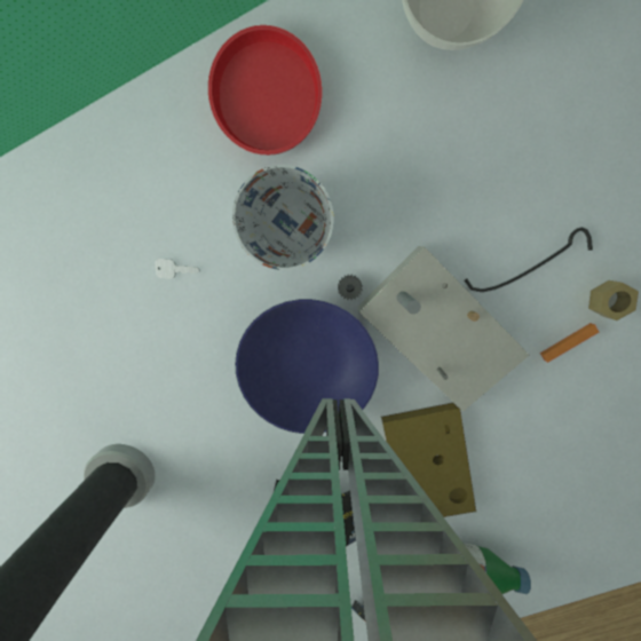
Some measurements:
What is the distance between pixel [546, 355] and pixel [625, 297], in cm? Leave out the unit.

10.4

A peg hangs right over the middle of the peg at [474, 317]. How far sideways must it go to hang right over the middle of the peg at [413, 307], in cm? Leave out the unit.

8.0

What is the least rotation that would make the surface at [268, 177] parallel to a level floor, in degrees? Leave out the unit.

86

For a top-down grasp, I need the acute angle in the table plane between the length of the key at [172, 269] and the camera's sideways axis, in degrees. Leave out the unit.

4

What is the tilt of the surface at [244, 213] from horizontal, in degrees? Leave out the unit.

85

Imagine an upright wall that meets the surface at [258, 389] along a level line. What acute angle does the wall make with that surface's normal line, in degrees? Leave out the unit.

53

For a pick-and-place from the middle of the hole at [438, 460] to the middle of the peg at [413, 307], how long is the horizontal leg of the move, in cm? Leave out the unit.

22.3

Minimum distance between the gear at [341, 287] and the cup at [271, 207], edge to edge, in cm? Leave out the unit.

4.4

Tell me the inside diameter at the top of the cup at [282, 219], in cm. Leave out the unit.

8.9

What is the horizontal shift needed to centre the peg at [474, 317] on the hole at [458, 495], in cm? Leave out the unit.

24.8

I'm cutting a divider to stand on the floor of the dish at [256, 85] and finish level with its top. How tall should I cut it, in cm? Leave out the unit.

1.5

